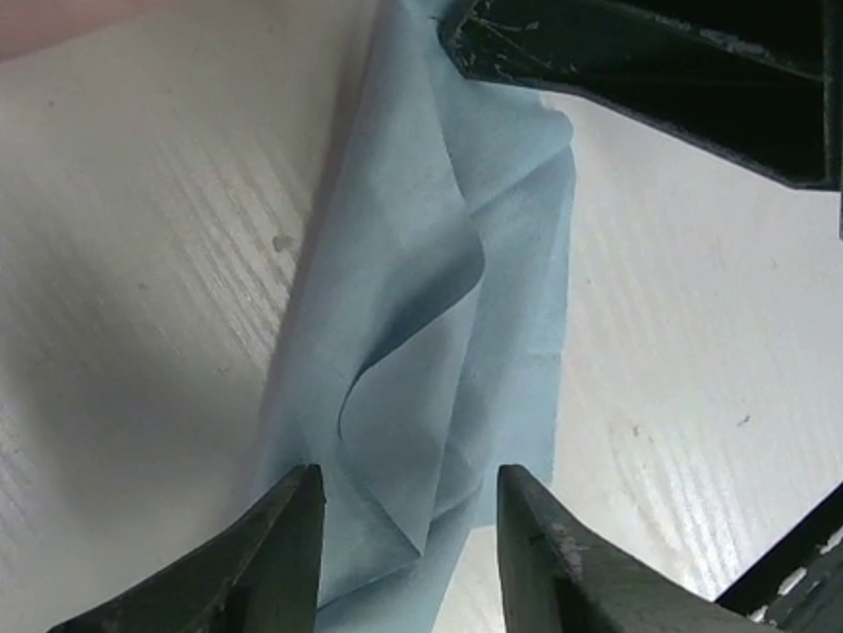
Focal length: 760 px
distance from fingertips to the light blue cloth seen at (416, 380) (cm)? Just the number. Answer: 2.0
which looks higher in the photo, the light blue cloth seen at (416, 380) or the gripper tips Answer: the light blue cloth seen at (416, 380)
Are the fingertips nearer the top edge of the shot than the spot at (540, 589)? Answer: yes
